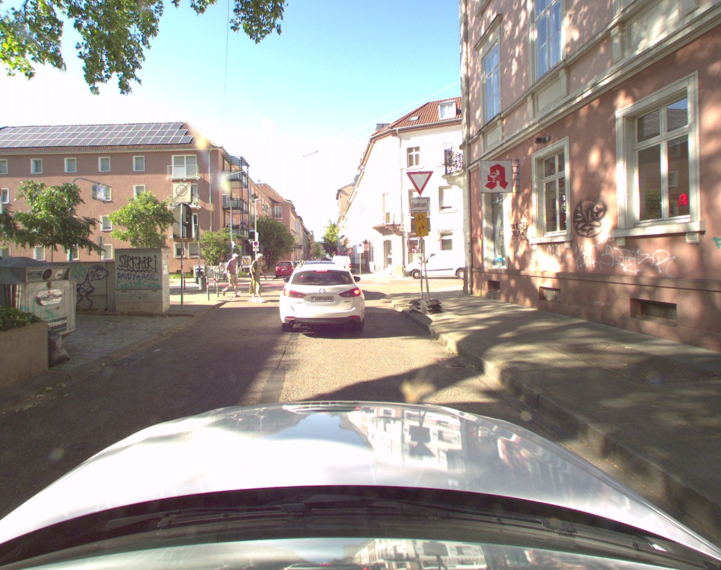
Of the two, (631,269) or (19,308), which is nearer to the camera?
(19,308)

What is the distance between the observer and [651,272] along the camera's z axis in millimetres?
6181

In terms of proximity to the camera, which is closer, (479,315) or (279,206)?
(479,315)

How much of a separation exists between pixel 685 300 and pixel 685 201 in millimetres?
1358

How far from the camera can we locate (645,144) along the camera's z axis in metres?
6.27

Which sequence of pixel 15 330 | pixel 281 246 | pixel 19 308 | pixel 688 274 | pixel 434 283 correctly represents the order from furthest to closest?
pixel 281 246 > pixel 434 283 > pixel 688 274 > pixel 19 308 > pixel 15 330

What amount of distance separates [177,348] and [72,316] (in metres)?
2.03

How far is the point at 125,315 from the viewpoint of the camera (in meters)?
9.92

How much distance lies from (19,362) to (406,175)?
10.1 meters

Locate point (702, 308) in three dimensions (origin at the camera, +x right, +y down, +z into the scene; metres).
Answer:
(4.46, 0.29, 5.40)

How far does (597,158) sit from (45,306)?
1003cm

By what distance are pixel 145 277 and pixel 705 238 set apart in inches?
467

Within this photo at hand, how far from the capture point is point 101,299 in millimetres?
10221

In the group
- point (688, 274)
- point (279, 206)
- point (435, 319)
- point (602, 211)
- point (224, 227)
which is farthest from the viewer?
point (279, 206)

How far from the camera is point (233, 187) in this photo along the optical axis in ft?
124

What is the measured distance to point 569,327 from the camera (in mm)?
6846

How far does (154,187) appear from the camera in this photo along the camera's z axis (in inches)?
1293

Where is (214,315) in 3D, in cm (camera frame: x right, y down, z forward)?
(-425, 86, 1035)

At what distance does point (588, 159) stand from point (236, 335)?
7.68m

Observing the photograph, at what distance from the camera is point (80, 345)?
21.3ft

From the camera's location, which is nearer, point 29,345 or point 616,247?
point 29,345

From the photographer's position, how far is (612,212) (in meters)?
6.81

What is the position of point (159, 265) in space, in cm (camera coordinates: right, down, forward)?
(-587, -57, 1015)
